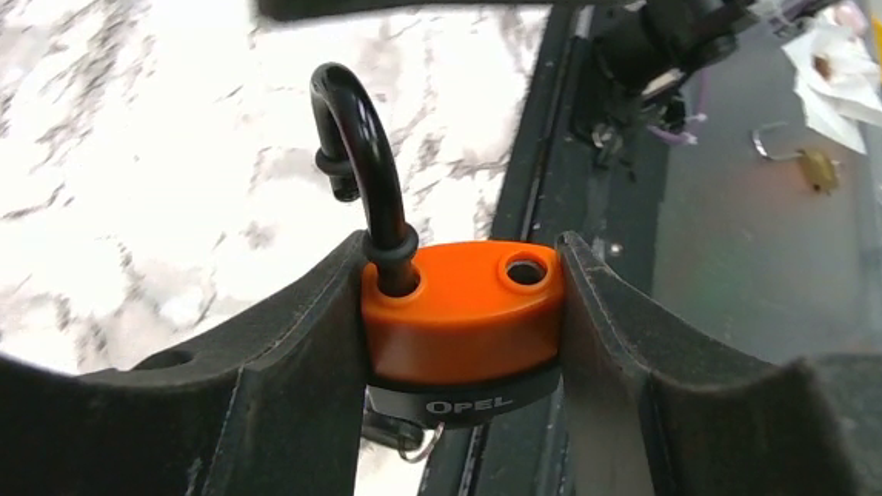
[request] Depth to the orange-and-black padlock seen at (464,348), please. Report lengths in inches.
[reply] 4.6
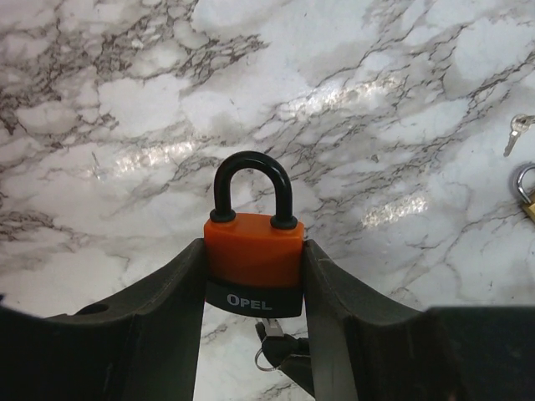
[request] Depth to the padlock seen at (253,250), please. Report lengths in inches.
[reply] 5.2
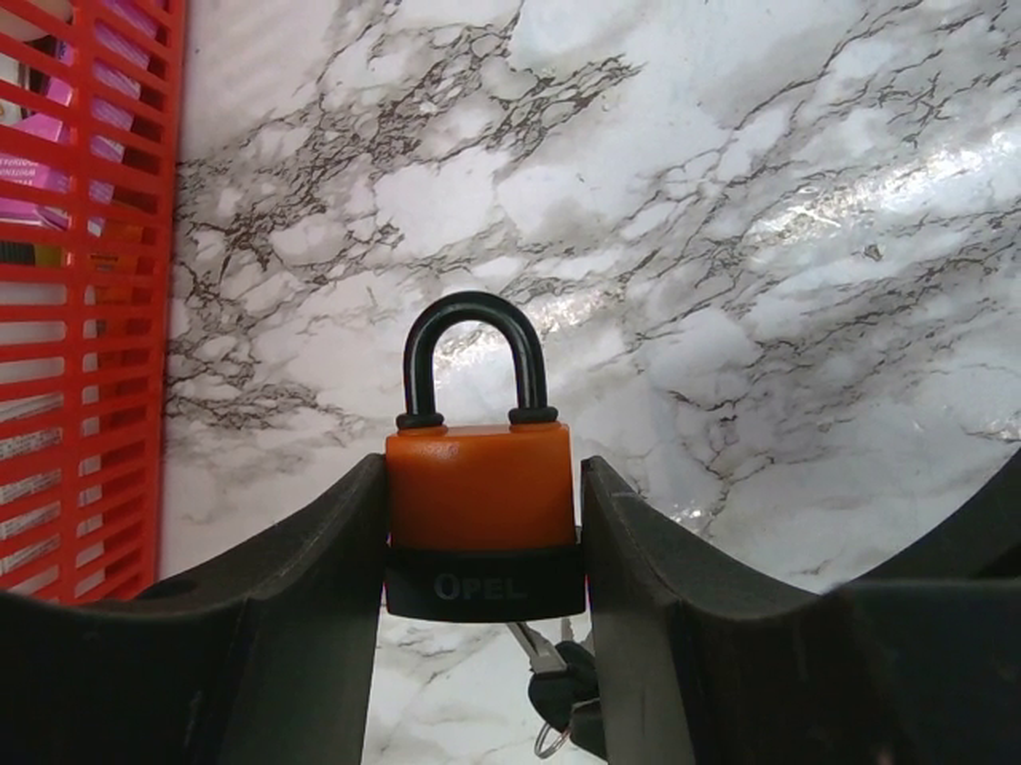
[request] Depth to the padlock, please. Report lengths in inches.
[reply] 5.3
